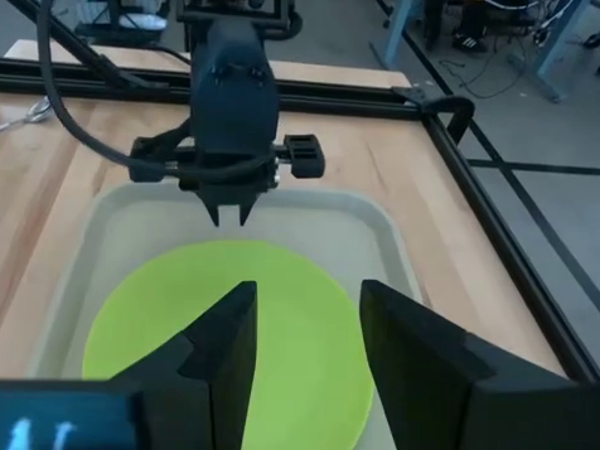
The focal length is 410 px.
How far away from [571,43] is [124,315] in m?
4.506

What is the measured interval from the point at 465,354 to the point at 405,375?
0.051 ft

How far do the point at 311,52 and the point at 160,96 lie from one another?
246.4 cm

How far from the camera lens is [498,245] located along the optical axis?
0.510 m

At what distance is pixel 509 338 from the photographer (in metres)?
0.427

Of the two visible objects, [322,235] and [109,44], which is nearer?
[322,235]

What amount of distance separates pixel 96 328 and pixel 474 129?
248.5cm

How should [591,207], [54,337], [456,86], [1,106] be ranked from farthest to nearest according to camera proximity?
[456,86]
[591,207]
[1,106]
[54,337]

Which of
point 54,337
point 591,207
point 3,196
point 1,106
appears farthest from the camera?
point 591,207

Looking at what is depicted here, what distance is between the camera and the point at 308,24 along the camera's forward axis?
10.494 ft

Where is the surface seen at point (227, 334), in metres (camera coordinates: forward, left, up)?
(0.072, 0.013, -0.020)

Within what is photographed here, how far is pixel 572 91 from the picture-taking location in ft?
9.918

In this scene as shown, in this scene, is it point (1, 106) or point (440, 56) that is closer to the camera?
point (1, 106)

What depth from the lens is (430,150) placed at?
0.650 m

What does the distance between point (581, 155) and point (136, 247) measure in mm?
2686

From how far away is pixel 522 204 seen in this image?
199.7cm

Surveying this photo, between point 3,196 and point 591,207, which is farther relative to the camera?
point 591,207

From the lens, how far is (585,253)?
1.830m

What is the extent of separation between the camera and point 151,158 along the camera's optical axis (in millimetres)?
347

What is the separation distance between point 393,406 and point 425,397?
0.050 feet

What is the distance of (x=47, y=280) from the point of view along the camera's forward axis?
0.378 meters

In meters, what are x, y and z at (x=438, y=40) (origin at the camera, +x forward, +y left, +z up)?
(3.308, -1.086, 1.460)

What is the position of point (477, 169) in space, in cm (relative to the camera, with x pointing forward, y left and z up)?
(215.8, -90.2, 28.4)
